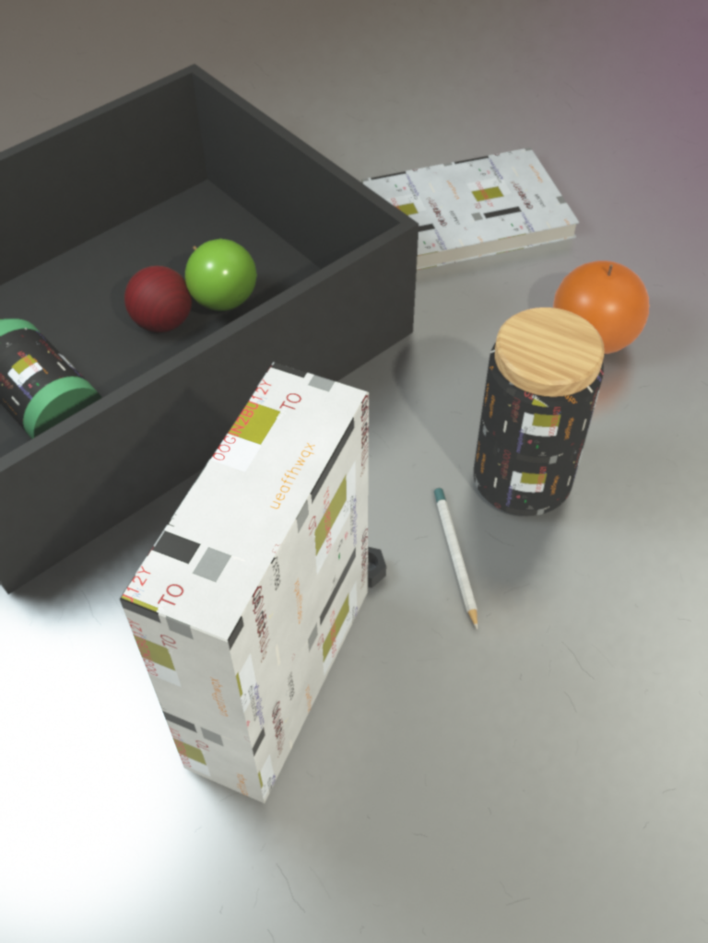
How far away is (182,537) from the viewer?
0.505 meters

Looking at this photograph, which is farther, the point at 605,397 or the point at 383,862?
the point at 605,397

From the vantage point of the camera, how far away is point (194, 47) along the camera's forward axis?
3.842 feet

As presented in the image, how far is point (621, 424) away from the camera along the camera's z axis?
831 millimetres

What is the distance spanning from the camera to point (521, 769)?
0.658 m

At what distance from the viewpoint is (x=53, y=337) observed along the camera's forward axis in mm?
890

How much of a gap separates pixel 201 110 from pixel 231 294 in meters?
0.217

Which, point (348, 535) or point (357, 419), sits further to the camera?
point (348, 535)

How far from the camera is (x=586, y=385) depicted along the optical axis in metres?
0.668

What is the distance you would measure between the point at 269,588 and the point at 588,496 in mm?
361

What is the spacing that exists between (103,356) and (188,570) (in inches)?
16.95

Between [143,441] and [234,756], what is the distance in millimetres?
247

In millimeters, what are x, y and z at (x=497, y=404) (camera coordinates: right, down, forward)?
(98, -45, 696)

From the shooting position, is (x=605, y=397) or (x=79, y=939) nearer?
(x=79, y=939)

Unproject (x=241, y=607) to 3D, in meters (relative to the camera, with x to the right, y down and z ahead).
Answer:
(-0.053, 0.064, 0.482)

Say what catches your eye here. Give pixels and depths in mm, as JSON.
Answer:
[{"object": "ball", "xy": [158, 299], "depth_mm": 850}, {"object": "book", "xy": [478, 206], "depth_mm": 969}]

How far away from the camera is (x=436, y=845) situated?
630mm

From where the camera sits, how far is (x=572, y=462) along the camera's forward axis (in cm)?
73.3
